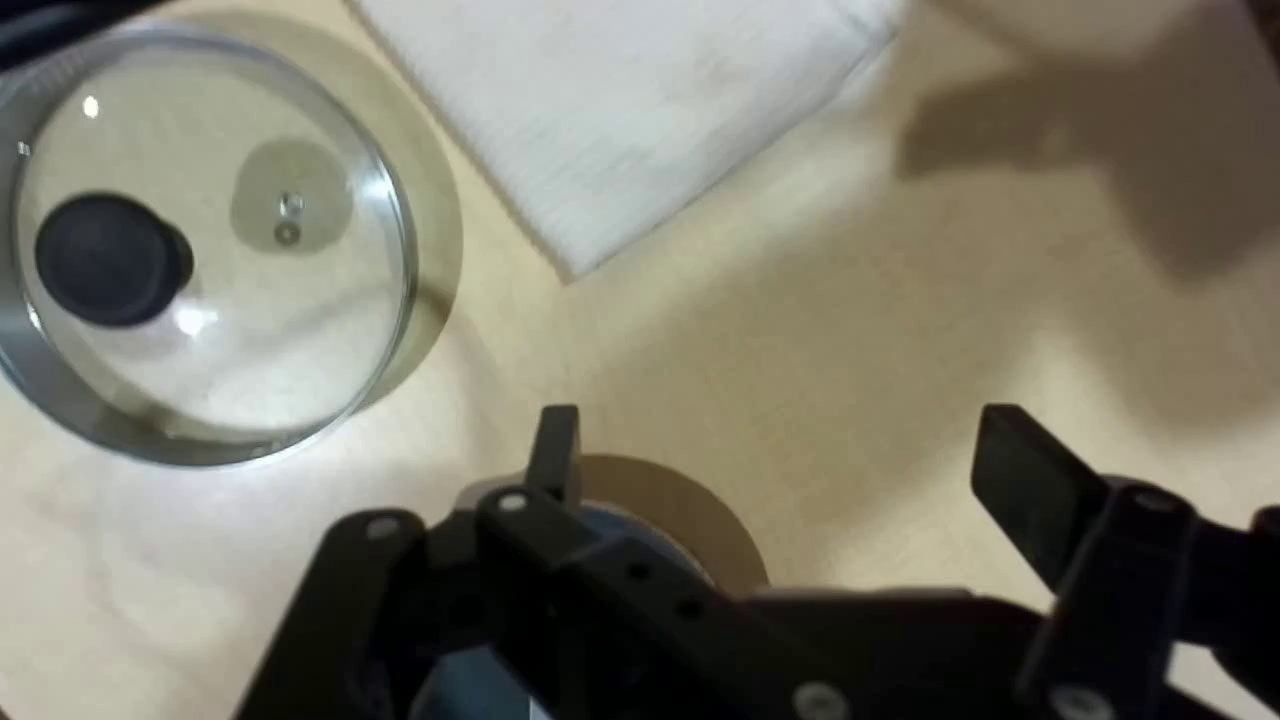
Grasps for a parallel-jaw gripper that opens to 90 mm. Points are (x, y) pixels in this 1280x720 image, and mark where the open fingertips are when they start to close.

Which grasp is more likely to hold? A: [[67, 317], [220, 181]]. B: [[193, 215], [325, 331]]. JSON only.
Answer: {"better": "A", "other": "finger_hits_object"}

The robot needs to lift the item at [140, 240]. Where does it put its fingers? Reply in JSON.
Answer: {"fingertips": [[134, 167], [167, 345]]}

